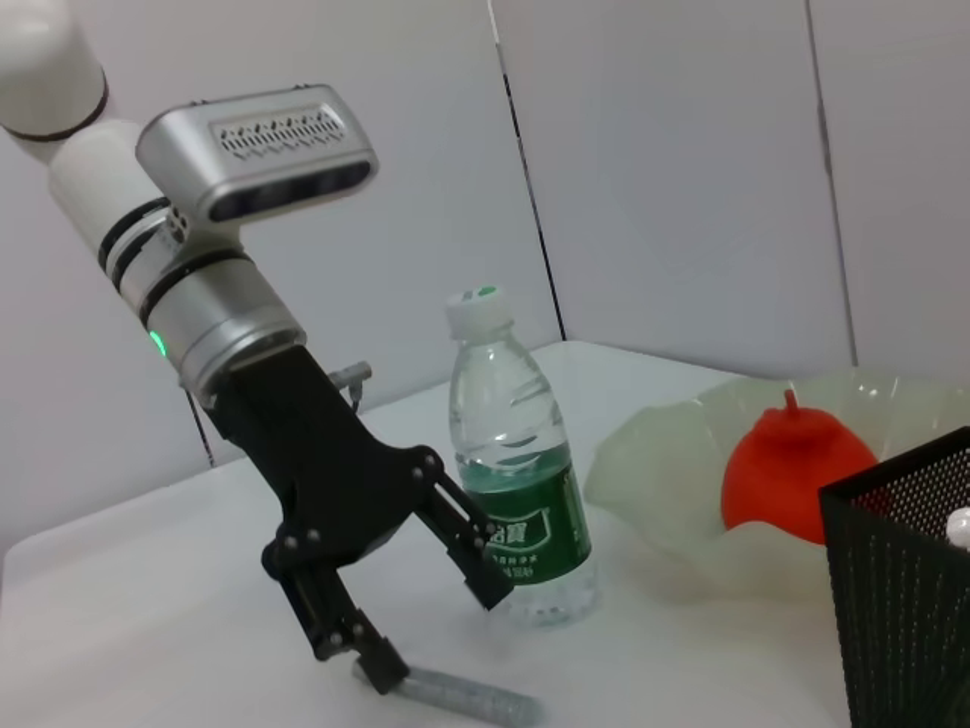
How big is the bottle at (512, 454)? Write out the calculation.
Real size: about 17.8 cm
Edges: (472, 292), (554, 623)
Apparent size = sqrt((554 - 472)^2 + (623 - 292)^2) = 341 px
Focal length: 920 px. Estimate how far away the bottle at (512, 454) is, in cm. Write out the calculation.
Depth = focal length * real size / apparent size = 920 * 17.8 / 341 = 48.0 cm
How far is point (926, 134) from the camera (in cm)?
57.1
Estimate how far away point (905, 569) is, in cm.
29.1
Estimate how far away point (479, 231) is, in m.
0.98
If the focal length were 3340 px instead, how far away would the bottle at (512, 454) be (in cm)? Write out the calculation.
Depth = focal length * real size / apparent size = 3340 * 17.8 / 341 = 174.3 cm
